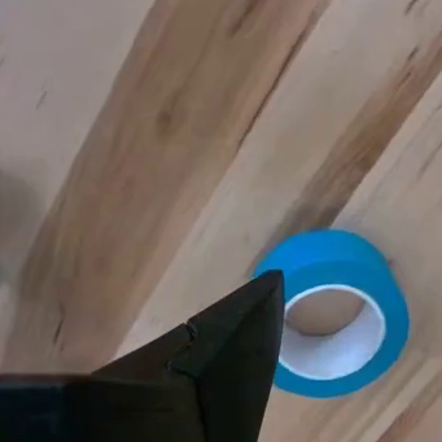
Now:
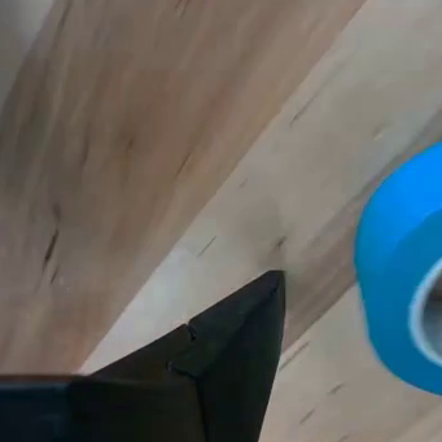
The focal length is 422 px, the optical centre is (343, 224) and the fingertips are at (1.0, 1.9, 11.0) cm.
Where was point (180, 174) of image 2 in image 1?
[133, 278]
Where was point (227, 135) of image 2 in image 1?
[157, 255]
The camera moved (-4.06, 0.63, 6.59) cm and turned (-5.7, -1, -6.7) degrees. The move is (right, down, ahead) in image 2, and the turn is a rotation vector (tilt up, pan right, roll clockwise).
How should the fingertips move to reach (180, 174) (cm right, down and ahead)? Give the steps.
In image 1: (133, 278)
Lens distortion: small, but there's too little parallax to triangulate reliably
Depth ≈ 9.4 cm
Right of the camera = (x - centre x) · depth / focal length = (180 - 343) · 9.4 / 422 = -3.6 cm
Down from the camera = (y - centre y) · depth / focal length = (174 - 224) · 9.4 / 422 = -1.1 cm
Offset = (right, down, depth) - fingertips = (-3.6, -1.1, 9.4) - (1.0, 1.9, 11.0) = (-4.6, -3.0, -1.6) cm
Between the fingers? no
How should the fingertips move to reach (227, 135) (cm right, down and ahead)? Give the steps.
In image 1: (157, 255)
Lens distortion: small
Corrected for the turn = (157, 255) rotated by (5.7, 1, 6.7) degrees = (166, 192)
Disparity in x = 166 - 227 = -61 px
Pixels from centre = 166 - 343 = -177 px
Depth = (focal length · move right - pixels from centre · move ahead) / disparity = (422 · (-4.06) - (-177) · 6.59) / (-61) = (-1713.32 - (-1166.43)) / (-61) = -546.89 / (-61) = 9.0 cm
Right of the camera = (x - centre x) · depth / focal length = (227 - 343) · 9.0 / 422 = -2.5 cm
Down from the camera = (y - centre y) · depth / focal length = (135 - 224) · 9.0 / 422 = -1.9 cm
Offset = (right, down, depth) - fingertips = (-2.5, -1.9, 9.0) - (1.0, 1.9, 11.0) = (-3.5, -3.8, -2.0) cm
Between the fingers? no
